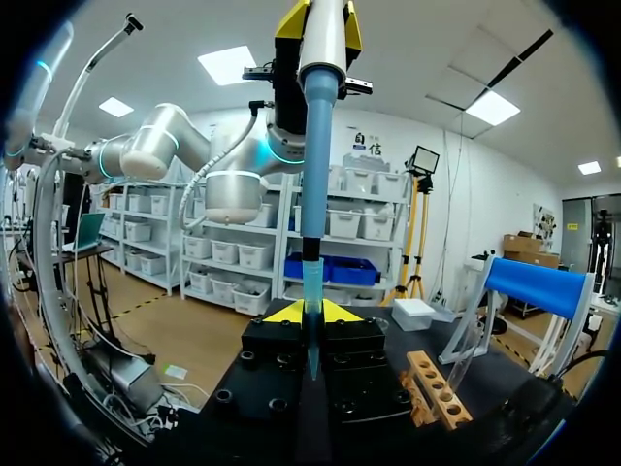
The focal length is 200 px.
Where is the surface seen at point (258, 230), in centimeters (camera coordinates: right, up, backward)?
(-54.1, -3.5, -192.3)

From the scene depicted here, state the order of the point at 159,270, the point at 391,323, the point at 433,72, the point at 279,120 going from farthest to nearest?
the point at 159,270 → the point at 433,72 → the point at 391,323 → the point at 279,120

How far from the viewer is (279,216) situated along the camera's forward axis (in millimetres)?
1900

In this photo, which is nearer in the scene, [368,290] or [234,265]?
[234,265]

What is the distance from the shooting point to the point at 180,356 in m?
1.032

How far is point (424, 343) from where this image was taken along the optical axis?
444 mm

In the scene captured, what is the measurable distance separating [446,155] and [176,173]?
11.532 ft

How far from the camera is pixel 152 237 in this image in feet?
8.188

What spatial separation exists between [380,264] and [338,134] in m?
1.695

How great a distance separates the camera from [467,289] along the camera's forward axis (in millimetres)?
2229

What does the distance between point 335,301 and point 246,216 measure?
6.234ft

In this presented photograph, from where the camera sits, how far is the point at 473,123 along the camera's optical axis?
1.925 meters

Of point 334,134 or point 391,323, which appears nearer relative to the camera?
point 391,323

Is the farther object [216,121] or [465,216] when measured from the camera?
[216,121]

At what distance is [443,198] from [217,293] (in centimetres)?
299.0

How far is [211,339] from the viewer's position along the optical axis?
138.3cm

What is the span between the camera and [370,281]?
70.32 inches

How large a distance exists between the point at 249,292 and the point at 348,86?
2.144m

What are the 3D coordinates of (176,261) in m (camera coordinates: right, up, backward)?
(-1.807, -0.452, -2.202)

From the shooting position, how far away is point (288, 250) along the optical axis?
7.274ft

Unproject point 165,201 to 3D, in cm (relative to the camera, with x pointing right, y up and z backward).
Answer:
(-180.1, 30.7, -198.0)

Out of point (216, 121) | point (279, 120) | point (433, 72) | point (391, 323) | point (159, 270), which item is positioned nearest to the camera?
point (279, 120)

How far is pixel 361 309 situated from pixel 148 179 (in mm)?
788
